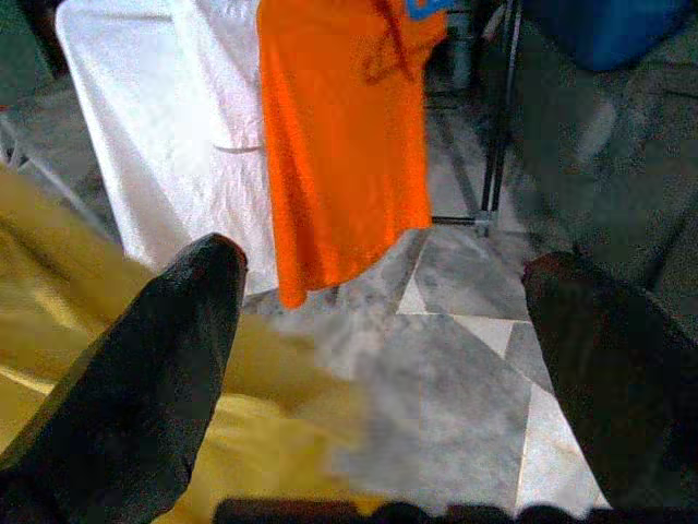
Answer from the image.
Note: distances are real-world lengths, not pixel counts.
**Question:** What is the Euclidean distance between the point at 285,109 and the point at 492,321?
**Answer:** 61.7 centimetres.

**Question:** Need the farther of the point at 506,381 and the point at 285,109 from the camera.
**Answer:** The point at 506,381.

**Question:** what is distance of the point at 251,82 to the camera
**Answer:** 56.4 centimetres.

**Question:** How far back from the point at 359,94 is the point at 492,321 along the optical axis?
**Answer:** 34.8 centimetres.

**Question:** Depth reading at the point at 401,425?
**Answer:** 76.3 centimetres.

**Question:** How far away does the point at 196,145 sit from the point where this was shot?
**Answer:** 59.1 centimetres.

**Question:** Give me the direct distance from the point at 506,381 to the point at 401,425.
**Answer:** 21.3 centimetres.

